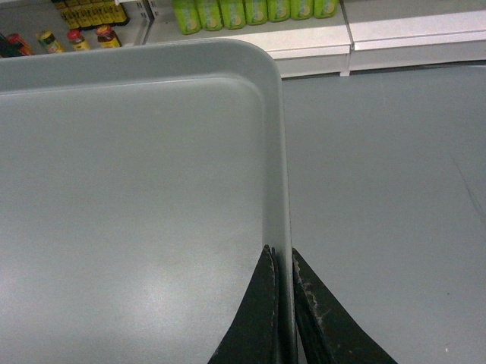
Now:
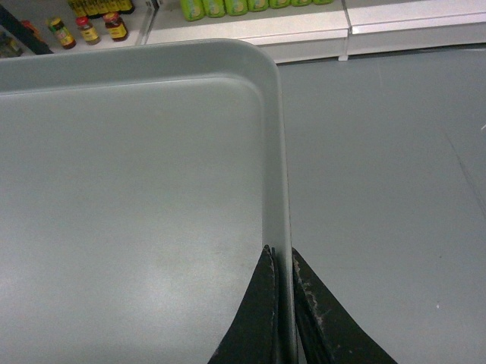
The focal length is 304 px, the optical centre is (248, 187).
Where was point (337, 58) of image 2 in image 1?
[339, 73]
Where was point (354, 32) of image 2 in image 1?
[356, 48]
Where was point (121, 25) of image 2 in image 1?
[115, 39]
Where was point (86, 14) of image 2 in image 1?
[78, 26]
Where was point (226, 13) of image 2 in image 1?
[224, 26]
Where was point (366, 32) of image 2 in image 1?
[369, 49]
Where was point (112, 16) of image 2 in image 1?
[104, 29]
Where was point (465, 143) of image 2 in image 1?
[473, 168]
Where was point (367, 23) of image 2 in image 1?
[370, 39]
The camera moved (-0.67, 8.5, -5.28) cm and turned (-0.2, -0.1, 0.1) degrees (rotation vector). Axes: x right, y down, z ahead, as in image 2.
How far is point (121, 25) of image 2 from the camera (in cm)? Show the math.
Same point in image 1: (115, 39)
Lens distortion: small
Without the rotation = (115, 39) rotated by (0.2, 0.1, -0.1) degrees = (115, 38)
Shift in y = 38 - 25 = 13 px
Pixels from centre = 38 - 187 = -149 px
Depth = (focal length × move down - pixels from centre × move ahead) / shift = (304 × 8.5 - (-149) × (-5.28)) / 13 = (2584 - 786.72) / 13 = 1797.28 / 13 = 138.3 cm
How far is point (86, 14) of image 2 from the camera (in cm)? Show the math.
Same point in image 1: (78, 26)
Lens distortion: small
Without the rotation = (78, 26) rotated by (0.2, 0.1, -0.1) degrees = (78, 25)
Shift in y = 25 - 14 = 11 px
Pixels from centre = 25 - 187 = -162 px
Depth = (focal length × move down - pixels from centre × move ahead) / shift = (304 × 8.5 - (-162) × (-5.28)) / 11 = (2584 - 855.36) / 11 = 1728.64 / 11 = 157.1 cm
